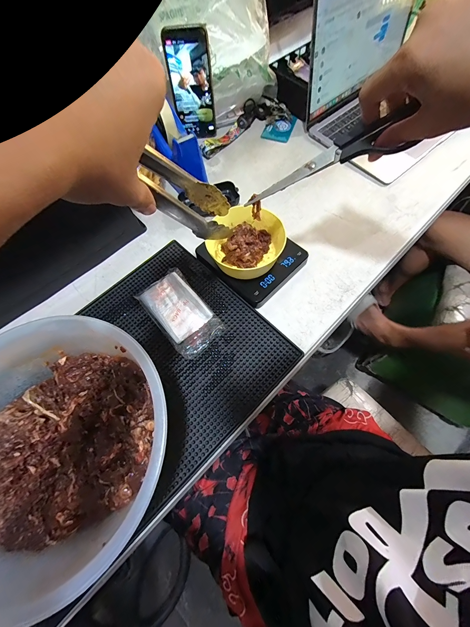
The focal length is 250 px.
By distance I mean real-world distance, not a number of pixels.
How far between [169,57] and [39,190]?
54.1 cm

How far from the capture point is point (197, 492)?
1.502 feet

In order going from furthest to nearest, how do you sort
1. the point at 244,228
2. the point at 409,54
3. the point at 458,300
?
the point at 458,300 > the point at 244,228 > the point at 409,54

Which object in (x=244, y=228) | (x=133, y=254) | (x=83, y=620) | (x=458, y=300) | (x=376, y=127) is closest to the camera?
(x=376, y=127)

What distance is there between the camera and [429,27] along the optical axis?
0.550ft

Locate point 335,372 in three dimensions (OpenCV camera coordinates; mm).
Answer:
(435, 256, 1090)

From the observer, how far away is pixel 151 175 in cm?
46.4

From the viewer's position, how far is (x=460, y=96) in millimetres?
180

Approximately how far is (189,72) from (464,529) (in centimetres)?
71.6

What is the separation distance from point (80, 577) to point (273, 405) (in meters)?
0.360

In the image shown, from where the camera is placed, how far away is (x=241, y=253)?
382 mm

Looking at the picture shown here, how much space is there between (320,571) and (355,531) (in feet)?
0.168

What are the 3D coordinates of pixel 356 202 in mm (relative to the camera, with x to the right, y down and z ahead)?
(228, -209, 473)

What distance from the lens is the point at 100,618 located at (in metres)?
0.826

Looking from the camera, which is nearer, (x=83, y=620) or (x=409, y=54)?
(x=409, y=54)

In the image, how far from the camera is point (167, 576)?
0.822 m

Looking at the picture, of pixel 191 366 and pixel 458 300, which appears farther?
pixel 458 300

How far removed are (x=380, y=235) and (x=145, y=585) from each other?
1.165 m

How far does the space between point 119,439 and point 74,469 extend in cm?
5.5

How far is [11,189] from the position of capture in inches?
3.20

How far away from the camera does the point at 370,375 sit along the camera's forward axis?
1.069 meters

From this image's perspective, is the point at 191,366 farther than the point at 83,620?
No

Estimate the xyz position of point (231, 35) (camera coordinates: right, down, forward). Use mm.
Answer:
(-6, -535, 487)
